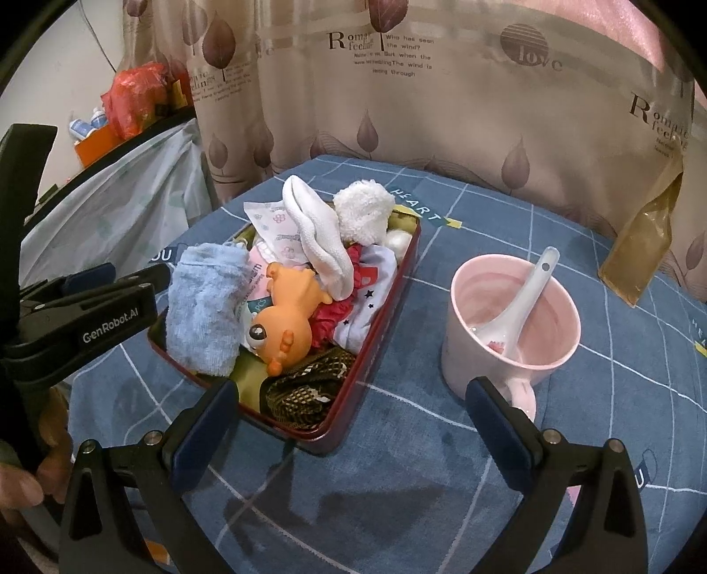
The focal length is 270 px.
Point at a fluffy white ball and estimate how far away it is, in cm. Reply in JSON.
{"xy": [365, 212], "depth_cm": 23.9}
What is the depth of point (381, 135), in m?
0.46
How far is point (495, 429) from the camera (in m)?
0.08
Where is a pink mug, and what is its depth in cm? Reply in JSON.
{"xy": [471, 360], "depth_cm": 14.4}
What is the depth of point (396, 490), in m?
0.14
